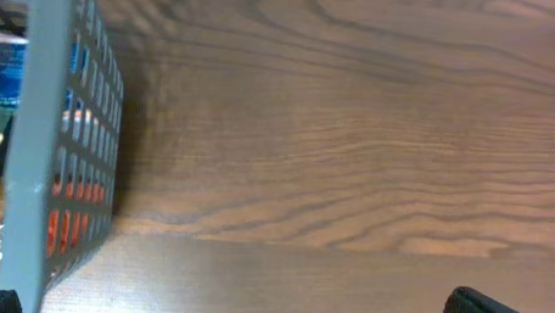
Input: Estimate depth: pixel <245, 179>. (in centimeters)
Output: about 43.2 cm
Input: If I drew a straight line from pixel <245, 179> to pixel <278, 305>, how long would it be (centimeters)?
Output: about 13.8 cm
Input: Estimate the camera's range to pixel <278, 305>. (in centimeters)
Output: about 41.4 cm
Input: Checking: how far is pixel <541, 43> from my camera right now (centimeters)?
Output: about 50.7 cm
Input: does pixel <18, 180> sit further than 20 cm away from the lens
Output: no
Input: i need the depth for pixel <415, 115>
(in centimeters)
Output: about 47.1 cm
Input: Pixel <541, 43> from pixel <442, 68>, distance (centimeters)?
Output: about 12.5 cm
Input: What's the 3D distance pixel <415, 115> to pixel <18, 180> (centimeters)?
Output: about 41.9 cm
